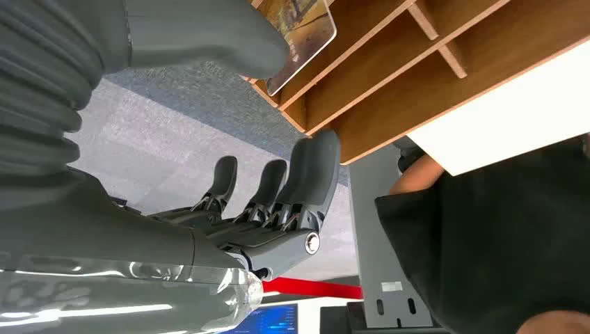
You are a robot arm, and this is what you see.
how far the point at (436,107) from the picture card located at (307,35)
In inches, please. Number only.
3.2
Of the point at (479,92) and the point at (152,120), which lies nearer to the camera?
point at (479,92)
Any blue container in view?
no
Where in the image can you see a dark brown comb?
no dark brown comb in view
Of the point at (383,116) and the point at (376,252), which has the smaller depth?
point at (383,116)
